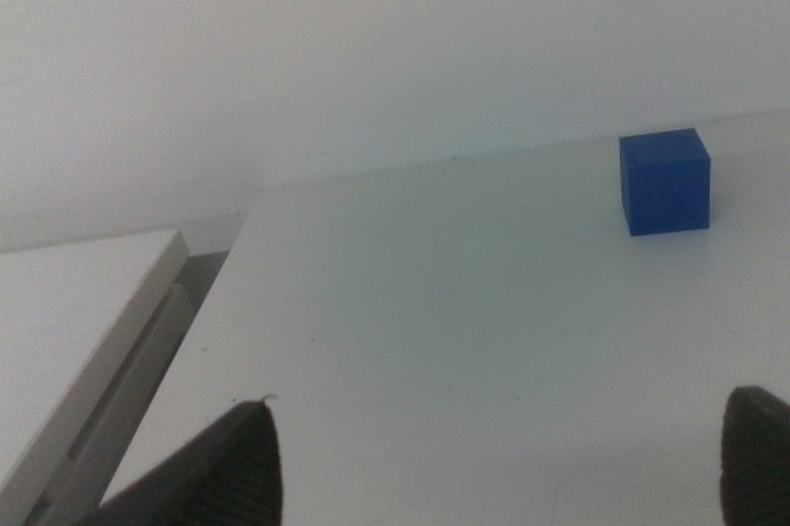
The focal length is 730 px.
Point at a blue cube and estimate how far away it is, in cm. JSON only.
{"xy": [667, 182], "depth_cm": 44.6}
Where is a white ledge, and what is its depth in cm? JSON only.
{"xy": [60, 334], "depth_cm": 48.3}
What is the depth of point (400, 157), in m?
0.626
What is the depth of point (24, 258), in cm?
58.9
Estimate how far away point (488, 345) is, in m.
0.407
